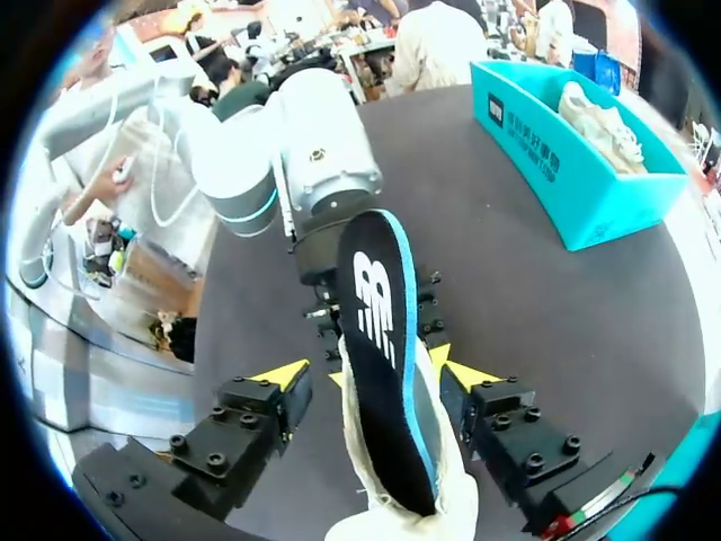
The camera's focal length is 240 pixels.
| pixel (x=213, y=380) z-depth | 0.308 m. |
| viewer distance to pixel (x=445, y=313) | 0.260 m. |
| nearer to lens (pixel (x=190, y=264) / pixel (x=346, y=180)) | Pixel (x=346, y=180). |
| 3D dist pixel (x=311, y=136) to pixel (x=564, y=237) | 0.328 m. |
